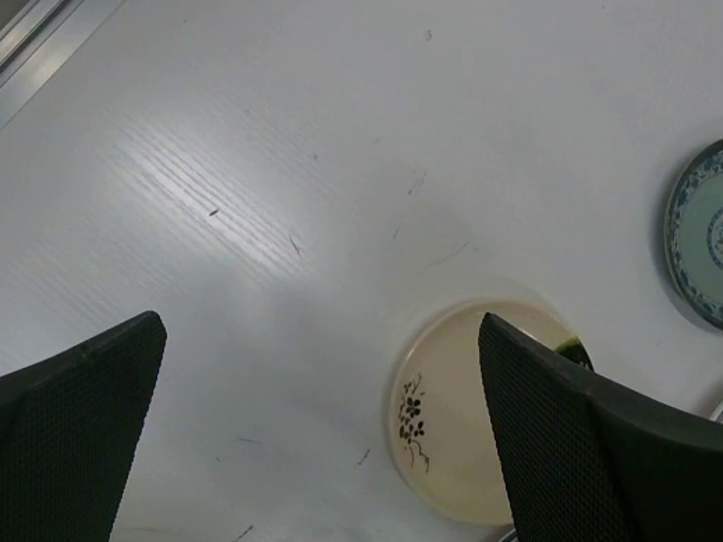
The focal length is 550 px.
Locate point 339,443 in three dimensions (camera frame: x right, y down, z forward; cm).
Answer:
(-1.5, 11.3, 35.8)

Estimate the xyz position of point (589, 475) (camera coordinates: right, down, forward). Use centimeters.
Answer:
(3.4, 3.1, 8.4)

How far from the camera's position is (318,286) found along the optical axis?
0.35m

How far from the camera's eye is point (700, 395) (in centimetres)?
42.1

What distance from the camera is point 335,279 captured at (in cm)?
35.6

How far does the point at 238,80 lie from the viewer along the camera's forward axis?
34.1 cm

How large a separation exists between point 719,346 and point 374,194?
0.960ft

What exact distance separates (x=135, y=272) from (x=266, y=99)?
0.14 m

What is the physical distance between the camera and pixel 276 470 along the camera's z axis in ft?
1.14

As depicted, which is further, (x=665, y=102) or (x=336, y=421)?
(x=665, y=102)

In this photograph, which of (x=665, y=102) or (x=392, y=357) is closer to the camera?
(x=392, y=357)

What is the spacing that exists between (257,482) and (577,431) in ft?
0.98

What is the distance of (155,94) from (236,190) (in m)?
0.08

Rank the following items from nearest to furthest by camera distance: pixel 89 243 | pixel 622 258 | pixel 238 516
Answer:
pixel 89 243 → pixel 238 516 → pixel 622 258

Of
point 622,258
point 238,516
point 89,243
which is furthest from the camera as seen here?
point 622,258

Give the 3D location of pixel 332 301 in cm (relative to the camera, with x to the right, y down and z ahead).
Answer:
(-1.9, 2.0, 35.6)

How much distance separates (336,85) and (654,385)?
0.32 m

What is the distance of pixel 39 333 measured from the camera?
31.6cm

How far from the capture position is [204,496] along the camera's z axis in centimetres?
33.9

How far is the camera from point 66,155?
0.32 metres

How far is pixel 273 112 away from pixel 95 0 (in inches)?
4.99

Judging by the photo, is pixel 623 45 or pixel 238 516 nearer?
pixel 238 516

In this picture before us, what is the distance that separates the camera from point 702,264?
1.372ft
